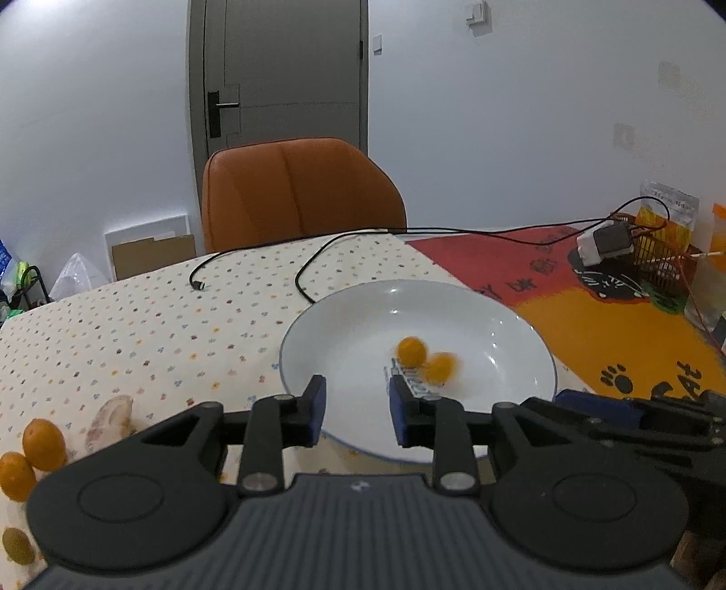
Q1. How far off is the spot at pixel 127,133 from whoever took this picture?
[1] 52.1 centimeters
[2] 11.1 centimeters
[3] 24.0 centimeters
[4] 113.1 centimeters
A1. [4]

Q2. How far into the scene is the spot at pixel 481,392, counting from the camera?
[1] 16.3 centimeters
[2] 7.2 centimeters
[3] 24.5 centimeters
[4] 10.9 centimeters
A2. [3]

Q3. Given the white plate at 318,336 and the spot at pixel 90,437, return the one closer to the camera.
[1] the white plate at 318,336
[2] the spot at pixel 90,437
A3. [2]

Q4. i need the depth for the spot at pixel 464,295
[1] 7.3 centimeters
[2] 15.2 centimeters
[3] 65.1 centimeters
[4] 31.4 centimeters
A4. [4]

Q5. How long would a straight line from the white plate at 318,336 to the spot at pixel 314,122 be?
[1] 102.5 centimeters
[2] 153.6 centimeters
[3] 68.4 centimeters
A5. [2]

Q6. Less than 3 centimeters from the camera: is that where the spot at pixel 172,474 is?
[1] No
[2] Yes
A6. [1]

